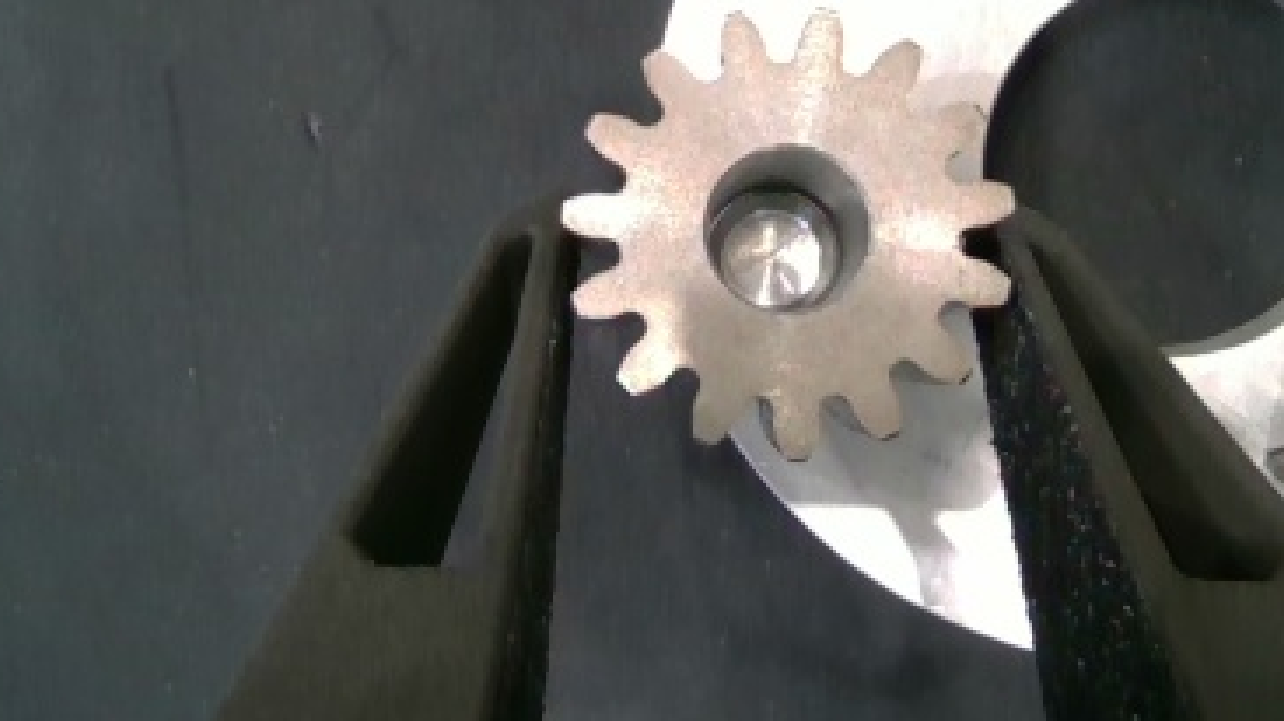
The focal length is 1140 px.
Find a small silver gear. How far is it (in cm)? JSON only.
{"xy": [788, 215], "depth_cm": 12.3}
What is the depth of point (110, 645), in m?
0.174
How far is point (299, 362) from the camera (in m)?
0.167
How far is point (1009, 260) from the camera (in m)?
0.106
